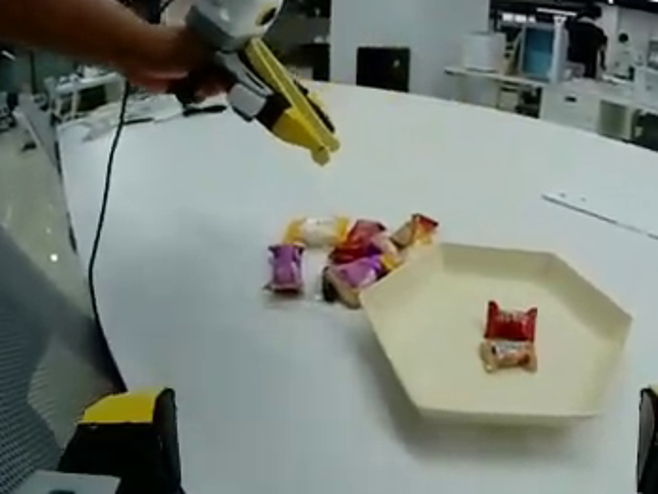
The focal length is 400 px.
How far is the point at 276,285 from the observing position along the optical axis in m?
0.363

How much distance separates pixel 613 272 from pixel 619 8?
6.717 m

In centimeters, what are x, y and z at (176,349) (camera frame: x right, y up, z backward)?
(-12.9, -8.5, -30.7)

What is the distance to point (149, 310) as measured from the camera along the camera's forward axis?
0.352m

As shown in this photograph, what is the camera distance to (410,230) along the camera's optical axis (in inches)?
17.18

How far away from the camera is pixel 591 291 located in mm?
290

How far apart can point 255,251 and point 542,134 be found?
2.718 feet

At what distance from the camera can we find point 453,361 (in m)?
0.276

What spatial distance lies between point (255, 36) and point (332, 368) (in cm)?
30.9

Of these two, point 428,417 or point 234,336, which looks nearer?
point 428,417

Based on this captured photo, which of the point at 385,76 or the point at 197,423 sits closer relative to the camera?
the point at 197,423

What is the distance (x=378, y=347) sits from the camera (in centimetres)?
30.2

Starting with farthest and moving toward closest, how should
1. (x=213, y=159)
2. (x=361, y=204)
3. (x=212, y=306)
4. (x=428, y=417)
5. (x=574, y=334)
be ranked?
(x=213, y=159) > (x=361, y=204) > (x=212, y=306) > (x=574, y=334) > (x=428, y=417)

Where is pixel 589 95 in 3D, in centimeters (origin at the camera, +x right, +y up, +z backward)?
(151.6, 90.2, -186.2)

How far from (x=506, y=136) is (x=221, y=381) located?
0.862 metres

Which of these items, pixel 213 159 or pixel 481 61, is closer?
pixel 213 159

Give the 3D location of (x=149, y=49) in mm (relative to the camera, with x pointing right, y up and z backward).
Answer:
(-177, 176, -314)

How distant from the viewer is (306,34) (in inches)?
179.79

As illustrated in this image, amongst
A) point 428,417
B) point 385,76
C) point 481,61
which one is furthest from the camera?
point 385,76

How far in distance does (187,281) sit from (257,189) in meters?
0.248

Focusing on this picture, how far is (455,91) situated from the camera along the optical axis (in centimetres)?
296.6

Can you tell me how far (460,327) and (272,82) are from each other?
28.0 centimetres

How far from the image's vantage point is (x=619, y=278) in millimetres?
345
